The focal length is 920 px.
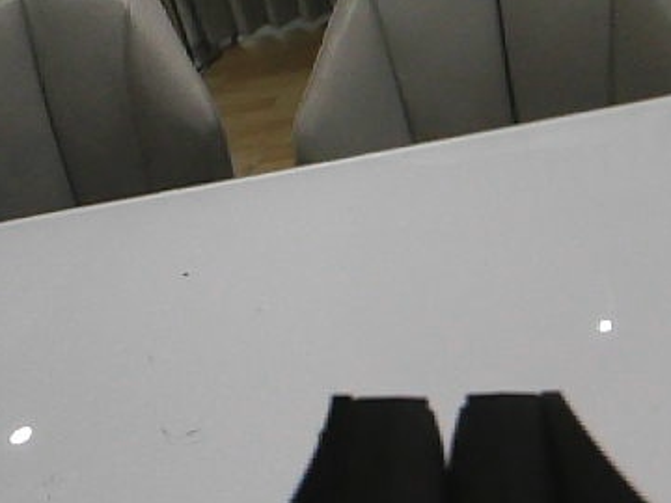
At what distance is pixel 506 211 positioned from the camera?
0.761 m

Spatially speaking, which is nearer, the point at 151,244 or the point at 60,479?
the point at 60,479

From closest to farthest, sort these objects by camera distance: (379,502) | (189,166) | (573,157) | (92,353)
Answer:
(379,502) < (92,353) < (573,157) < (189,166)

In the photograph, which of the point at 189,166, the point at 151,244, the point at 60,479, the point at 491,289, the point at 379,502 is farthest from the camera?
the point at 189,166

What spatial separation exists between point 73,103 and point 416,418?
121.9 centimetres

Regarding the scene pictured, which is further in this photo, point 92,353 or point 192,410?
point 92,353

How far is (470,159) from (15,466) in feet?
1.523

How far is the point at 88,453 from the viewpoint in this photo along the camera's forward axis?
631 millimetres

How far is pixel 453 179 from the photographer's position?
0.835 m

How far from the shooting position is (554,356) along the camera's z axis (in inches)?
23.00

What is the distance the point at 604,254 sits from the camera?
66.8 cm

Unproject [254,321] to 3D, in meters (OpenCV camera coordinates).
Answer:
(-0.061, 0.053, 0.718)

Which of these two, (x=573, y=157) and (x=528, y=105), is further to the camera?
(x=528, y=105)

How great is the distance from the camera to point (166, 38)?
1.189m

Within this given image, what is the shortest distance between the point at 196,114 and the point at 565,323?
660 mm

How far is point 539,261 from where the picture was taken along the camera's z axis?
0.685 metres

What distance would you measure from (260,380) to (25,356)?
0.221 m

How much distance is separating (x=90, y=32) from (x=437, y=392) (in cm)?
82.7

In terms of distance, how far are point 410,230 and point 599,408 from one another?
0.284 metres

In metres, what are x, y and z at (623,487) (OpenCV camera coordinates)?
(0.030, 0.024, 0.093)

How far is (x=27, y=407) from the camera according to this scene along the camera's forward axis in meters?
0.699

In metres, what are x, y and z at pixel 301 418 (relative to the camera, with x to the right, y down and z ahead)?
(-0.021, 0.107, 0.601)

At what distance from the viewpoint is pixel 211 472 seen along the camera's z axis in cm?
58.0
